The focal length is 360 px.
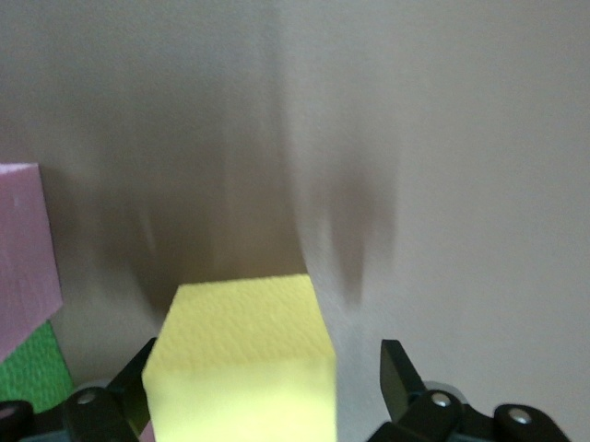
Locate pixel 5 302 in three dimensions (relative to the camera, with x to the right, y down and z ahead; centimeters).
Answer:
(-10.1, 2.7, 12.3)

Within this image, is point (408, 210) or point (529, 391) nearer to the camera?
point (408, 210)

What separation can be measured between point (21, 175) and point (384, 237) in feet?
0.487

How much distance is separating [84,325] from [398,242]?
5.91 inches

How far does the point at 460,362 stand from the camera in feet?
0.628

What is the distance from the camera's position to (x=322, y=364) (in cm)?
11.0

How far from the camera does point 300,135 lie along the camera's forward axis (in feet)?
0.486

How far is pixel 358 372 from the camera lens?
18.6 cm

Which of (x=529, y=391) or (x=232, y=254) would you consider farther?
(x=529, y=391)

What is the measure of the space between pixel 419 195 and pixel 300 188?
5.4cm

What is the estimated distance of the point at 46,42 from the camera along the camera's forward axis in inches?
5.07

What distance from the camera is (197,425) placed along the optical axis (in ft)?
0.363

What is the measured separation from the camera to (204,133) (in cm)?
14.4

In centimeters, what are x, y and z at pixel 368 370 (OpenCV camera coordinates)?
(3.7, 7.6, 18.6)

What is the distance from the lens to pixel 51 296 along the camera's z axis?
150mm

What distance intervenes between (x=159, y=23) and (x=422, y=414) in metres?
0.157

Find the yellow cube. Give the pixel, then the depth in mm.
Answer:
[244,359], 109 mm

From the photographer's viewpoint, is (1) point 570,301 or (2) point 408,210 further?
(1) point 570,301
